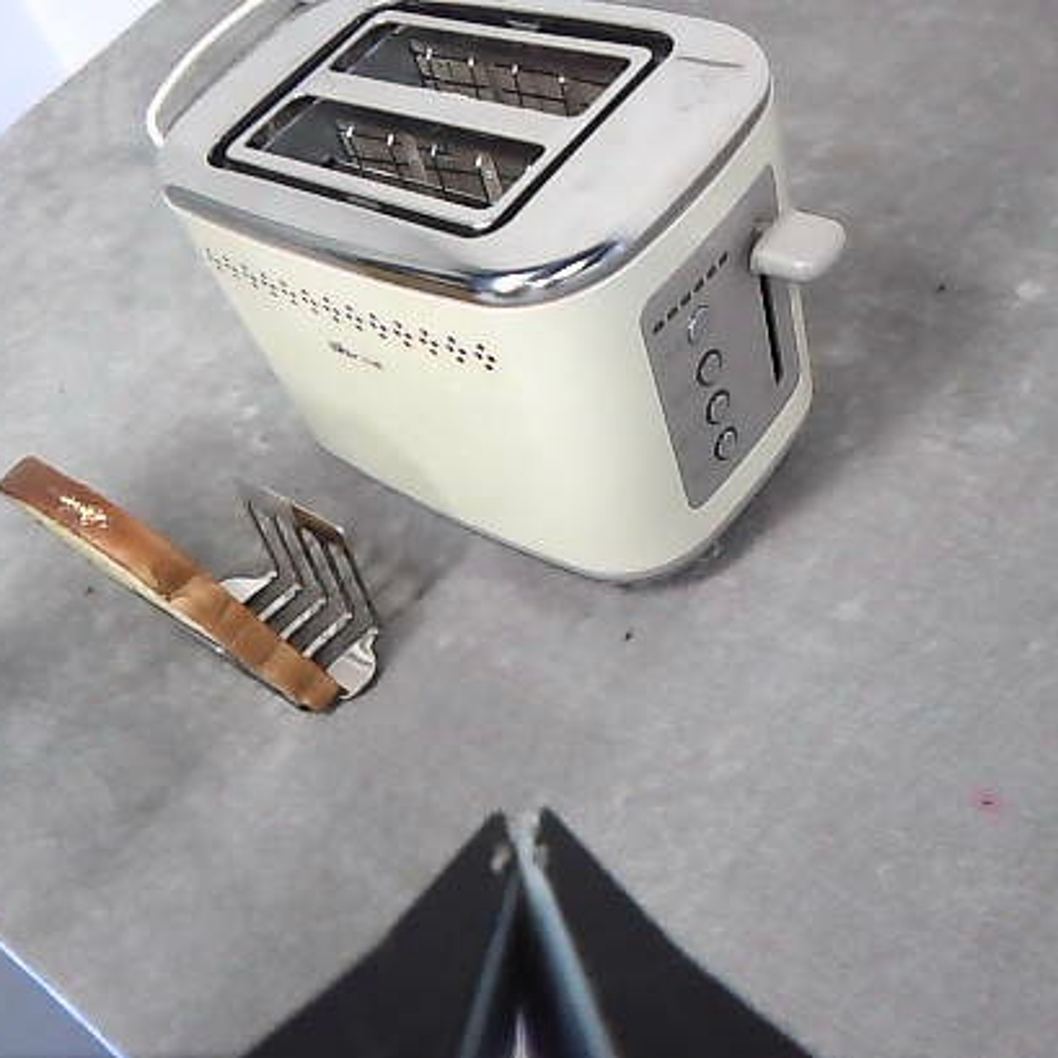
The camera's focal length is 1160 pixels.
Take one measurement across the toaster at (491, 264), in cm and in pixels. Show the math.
Physical size ≈ 26.6 cm
Edges: (163, 194), (805, 332)
Size in the image = √((805 − 163)² + (332 − 194)²) = 657 px
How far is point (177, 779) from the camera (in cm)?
52.5
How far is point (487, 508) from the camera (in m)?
0.508
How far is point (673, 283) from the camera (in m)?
0.395
